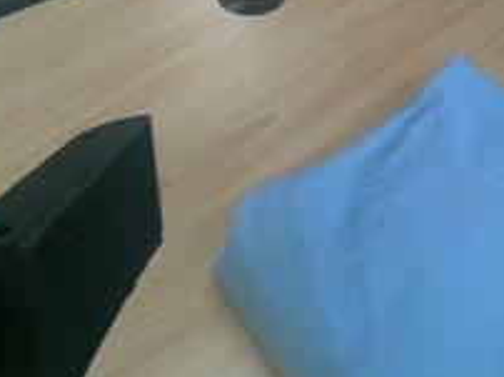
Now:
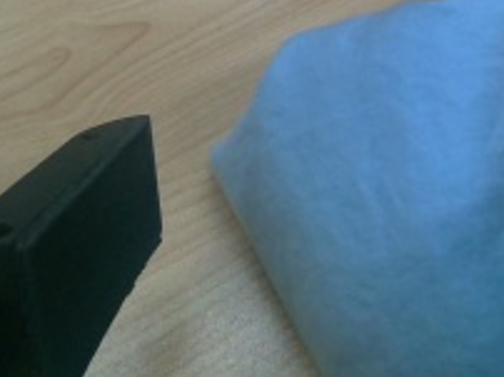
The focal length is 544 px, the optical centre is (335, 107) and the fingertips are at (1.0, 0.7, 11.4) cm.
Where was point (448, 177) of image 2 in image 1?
[327, 261]
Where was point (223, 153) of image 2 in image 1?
[218, 260]
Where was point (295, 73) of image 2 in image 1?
[250, 214]
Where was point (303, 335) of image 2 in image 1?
[270, 357]
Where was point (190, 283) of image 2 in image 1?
[204, 342]
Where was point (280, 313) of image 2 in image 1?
[260, 351]
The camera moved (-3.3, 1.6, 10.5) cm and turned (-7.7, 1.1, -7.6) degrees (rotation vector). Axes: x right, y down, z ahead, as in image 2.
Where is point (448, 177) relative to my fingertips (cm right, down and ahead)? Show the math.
Same point in image 1: (327, 261)
Lens distortion: small
Corrected for the turn = (327, 261) rotated by (7.7, -1.1, 7.6) degrees = (302, 182)
Parallax in x = 302 - 448 = -146 px
Pixels from centre = 302 - 335 = -33 px
Depth = (focal length * move right - pixels from centre * move ahead) / parallax = (544 * (-3.3) - (-33) * 10.5) / (-146) = (-1795.2 - (-346.5)) / (-146) = -1448.7 / (-146) = 9.9 cm
Right of the camera = (x - centre x) * depth / focal length = (448 - 335) * 9.9 / 544 = 2.1 cm
Down from the camera = (y - centre y) * depth / focal length = (177 - 107) * 9.9 / 544 = 1.3 cm
From the fingertips = (right, down, depth) - fingertips = (2.1, 1.3, 9.9) - (1.0, 0.7, 11.4) = (1.1, 0.6, -1.5) cm
If I closed now, would that point be between the fingertips? yes
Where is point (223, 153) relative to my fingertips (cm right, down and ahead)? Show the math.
Same point in image 1: (218, 260)
Lens distortion: small
Corrected for the turn = (218, 260) rotated by (7.7, -1.1, 7.6) degrees = (196, 167)
Parallax in x = 196 - 223 = -27 px
Pixels from centre = 196 - 335 = -139 px
Depth = (focal length * move right - pixels from centre * move ahead) / parallax = (544 * (-3.3) - (-139) * 10.5) / (-27) = (-1795.2 - (-1459.5)) / (-27) = -335.7 / (-27) = 12.4 cm
Right of the camera = (x - centre x) * depth / focal length = (223 - 335) * 12.4 / 544 = -2.6 cm
Down from the camera = (y - centre y) * depth / focal length = (153 - 107) * 12.4 / 544 = 1.0 cm
From the fingertips = (right, down, depth) - fingertips = (-2.6, 1.0, 12.4) - (1.0, 0.7, 11.4) = (-3.6, 0.3, 1.0) cm
If I closed now, would that point be between the fingertips? maybe
